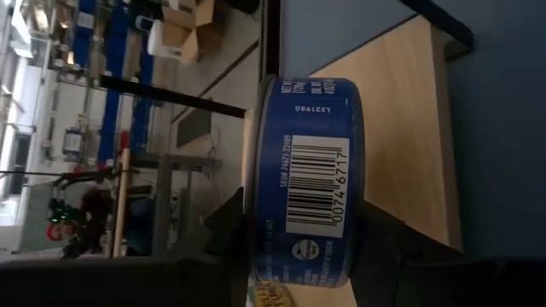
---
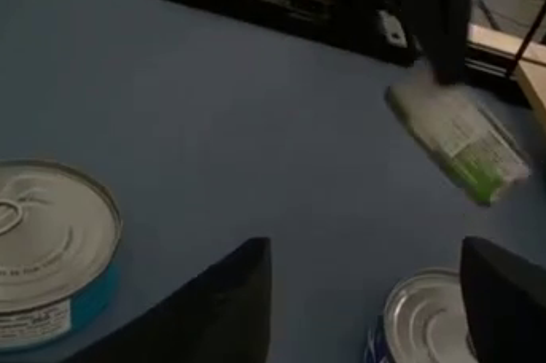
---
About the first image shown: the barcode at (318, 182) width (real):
1.6 cm
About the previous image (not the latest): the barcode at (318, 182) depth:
7.6 cm
